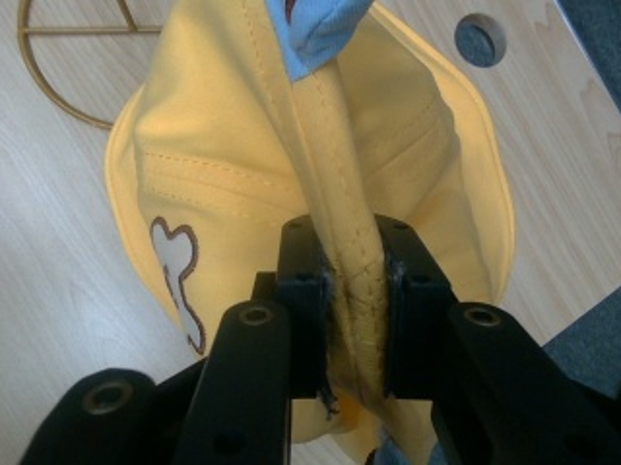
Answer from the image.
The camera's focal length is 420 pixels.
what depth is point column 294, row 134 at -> Depth: 8.5 centimeters.
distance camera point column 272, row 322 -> Roughly 7.1 centimeters from the viewpoint.
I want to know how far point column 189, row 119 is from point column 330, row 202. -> roughly 6.1 centimeters
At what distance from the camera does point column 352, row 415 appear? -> Point column 352, row 415 sits about 9.8 centimeters away.
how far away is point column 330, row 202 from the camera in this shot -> I'd estimate 8.5 centimeters.
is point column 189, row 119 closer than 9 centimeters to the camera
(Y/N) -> N
